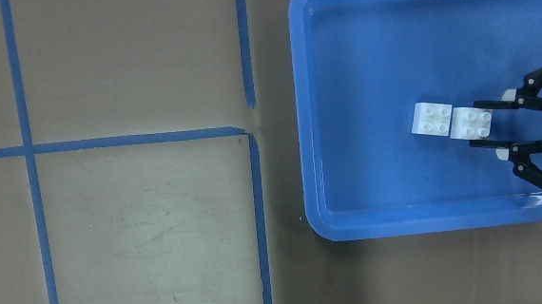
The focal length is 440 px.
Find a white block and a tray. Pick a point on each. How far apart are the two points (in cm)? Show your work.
White block: at (431, 116), depth ≈ 45.6 cm
Tray: at (387, 38), depth ≈ 46.3 cm
Gap across the image ≈ 9.4 cm
Depth gap = 46.3 - 45.6 = 0.7 cm
Distance = sqrt(gap across the image^2 + depth gap^2) = sqrt(9.4^2 + 0.7^2) = 9.4 cm
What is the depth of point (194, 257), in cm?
49.6
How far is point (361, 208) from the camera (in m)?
0.489
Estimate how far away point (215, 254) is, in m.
0.496
